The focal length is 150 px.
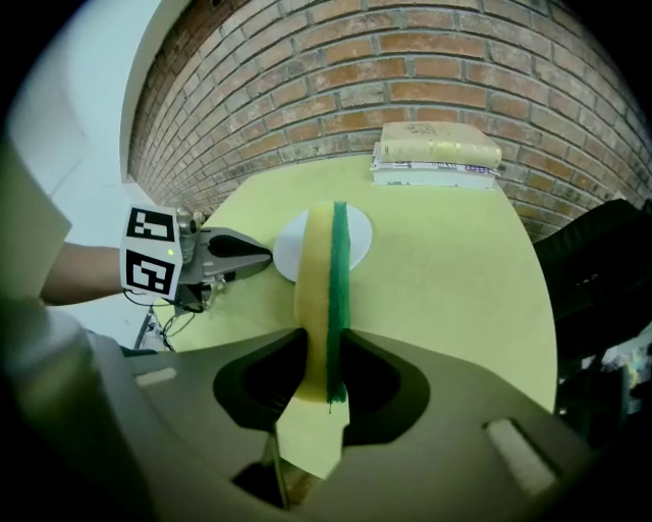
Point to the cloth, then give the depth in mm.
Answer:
[333, 268], 110 mm

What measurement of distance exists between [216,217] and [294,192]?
11.42 inches

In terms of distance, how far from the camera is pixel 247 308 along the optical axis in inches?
8.08

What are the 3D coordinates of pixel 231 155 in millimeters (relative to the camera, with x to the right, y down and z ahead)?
(-399, -420, 514)

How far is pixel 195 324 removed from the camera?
0.214 metres

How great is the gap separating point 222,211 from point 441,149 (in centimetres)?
59.7

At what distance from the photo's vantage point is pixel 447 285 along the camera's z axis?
0.478 feet

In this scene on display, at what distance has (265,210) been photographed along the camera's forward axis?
353 mm

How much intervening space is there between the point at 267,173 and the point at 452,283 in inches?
24.60

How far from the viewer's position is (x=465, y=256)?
0.156 meters

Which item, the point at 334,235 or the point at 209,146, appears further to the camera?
the point at 209,146

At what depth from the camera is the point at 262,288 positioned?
219 mm

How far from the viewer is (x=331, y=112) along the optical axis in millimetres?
317

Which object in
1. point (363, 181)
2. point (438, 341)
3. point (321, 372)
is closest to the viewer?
point (321, 372)

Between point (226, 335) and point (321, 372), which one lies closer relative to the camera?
point (321, 372)

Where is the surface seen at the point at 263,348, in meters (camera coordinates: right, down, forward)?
(-0.032, 0.046, 0.067)

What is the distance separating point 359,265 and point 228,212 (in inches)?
17.30

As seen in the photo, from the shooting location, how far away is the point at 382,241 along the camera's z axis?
0.207 metres
